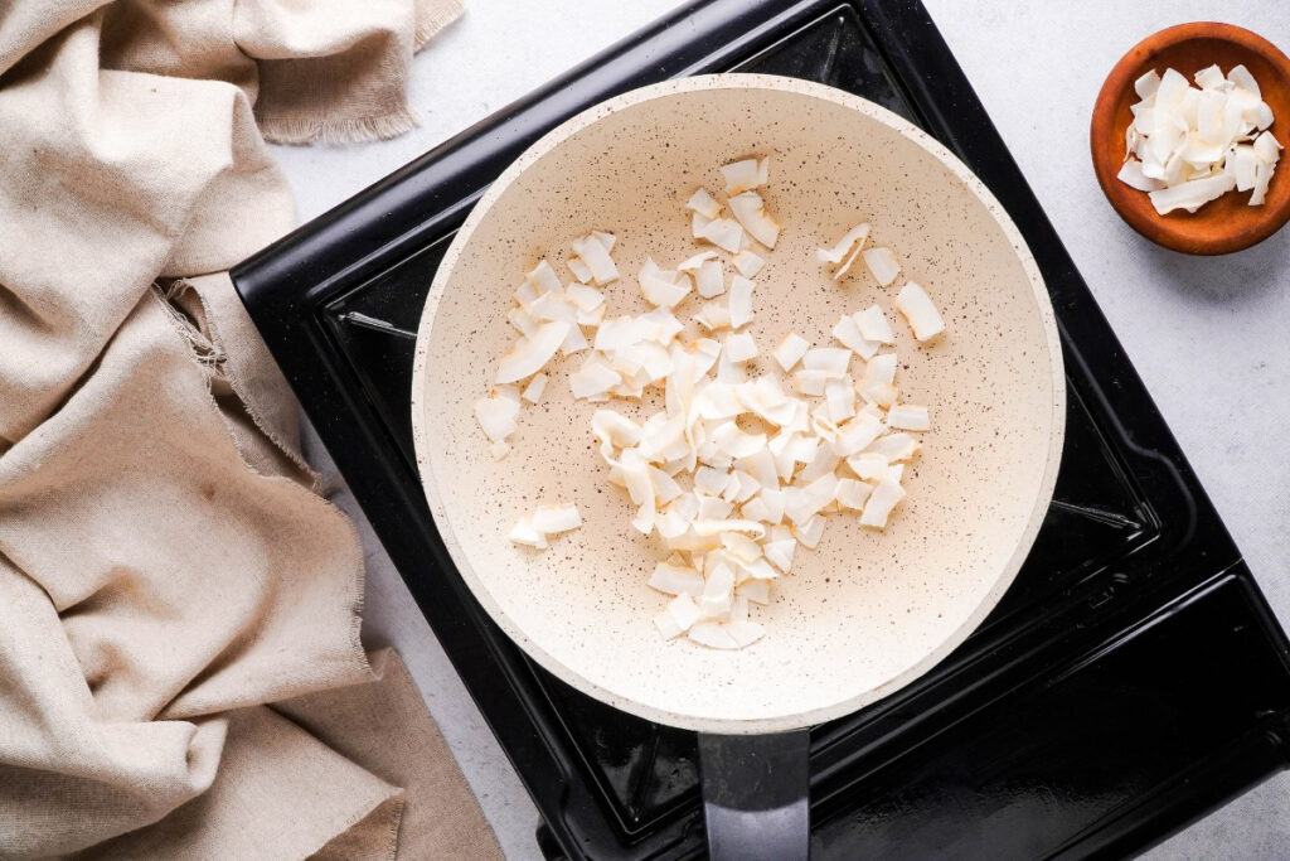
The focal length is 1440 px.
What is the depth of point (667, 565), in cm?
57.6
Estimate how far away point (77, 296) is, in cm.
59.7
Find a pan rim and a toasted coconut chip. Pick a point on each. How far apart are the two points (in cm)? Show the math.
Pan rim: at (1021, 543), depth ≈ 51.3 cm
Toasted coconut chip: at (1192, 194), depth ≈ 62.6 cm
Gap across the image ≈ 17.7 cm
Depth gap = 62.6 − 51.3 = 11.3 cm
Total distance = √(gap across the image² + depth gap²) = √(17.7² + 11.3²) = 21.0 cm
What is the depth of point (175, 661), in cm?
62.7
